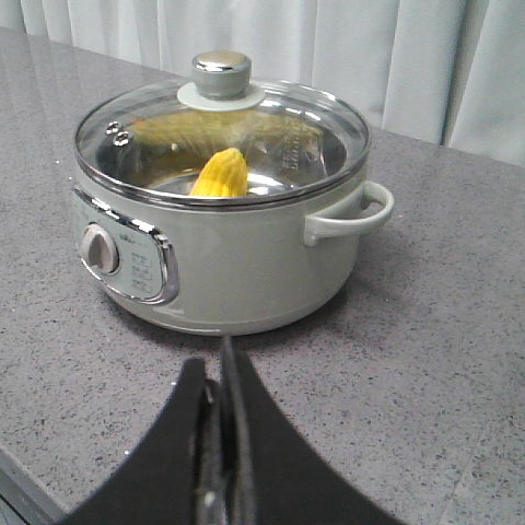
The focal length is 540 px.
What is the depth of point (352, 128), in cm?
44.1
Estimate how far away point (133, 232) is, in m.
0.372
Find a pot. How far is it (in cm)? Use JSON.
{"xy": [246, 263], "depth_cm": 37.2}
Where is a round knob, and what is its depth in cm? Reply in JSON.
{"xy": [97, 251], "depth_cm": 40.4}
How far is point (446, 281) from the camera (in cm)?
49.6
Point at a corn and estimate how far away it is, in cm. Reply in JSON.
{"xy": [224, 174], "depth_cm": 47.5}
